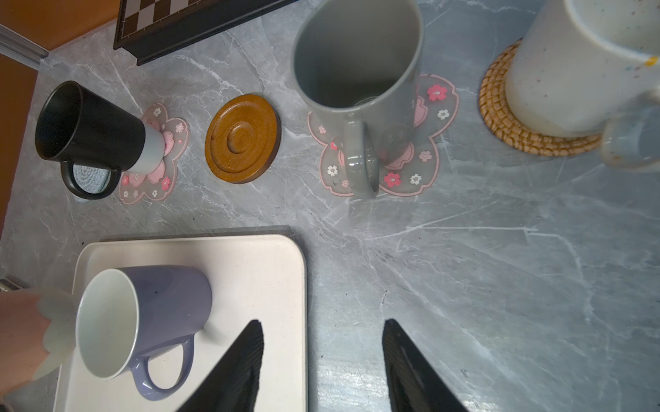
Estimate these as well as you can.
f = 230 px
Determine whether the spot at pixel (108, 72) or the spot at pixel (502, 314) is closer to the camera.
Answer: In the depth comparison of the spot at pixel (108, 72) and the spot at pixel (502, 314), the closer one is the spot at pixel (502, 314).
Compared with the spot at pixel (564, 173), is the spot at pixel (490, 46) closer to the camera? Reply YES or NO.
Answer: NO
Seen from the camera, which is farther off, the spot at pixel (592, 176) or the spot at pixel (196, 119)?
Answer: Of the spot at pixel (592, 176) and the spot at pixel (196, 119), the one with the larger depth is the spot at pixel (196, 119).
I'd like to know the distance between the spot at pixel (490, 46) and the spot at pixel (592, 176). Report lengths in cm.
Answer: In the real scene, the spot at pixel (490, 46) and the spot at pixel (592, 176) are separated by 13.7cm, point to point.
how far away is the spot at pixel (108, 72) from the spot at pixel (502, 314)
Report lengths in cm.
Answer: Between the spot at pixel (502, 314) and the spot at pixel (108, 72), the distance is 68.4cm.
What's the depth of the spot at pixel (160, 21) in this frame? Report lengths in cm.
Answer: From the lens, the spot at pixel (160, 21) is about 34.8cm away.
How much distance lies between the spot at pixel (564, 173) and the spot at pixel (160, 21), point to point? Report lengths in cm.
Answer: The real-world distance between the spot at pixel (564, 173) and the spot at pixel (160, 21) is approximately 52.2cm.
